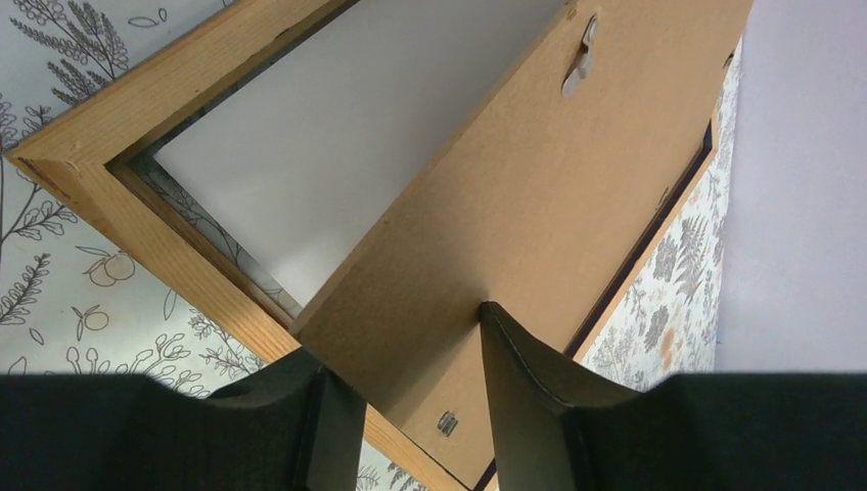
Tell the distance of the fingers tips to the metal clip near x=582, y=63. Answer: 0.091 meters
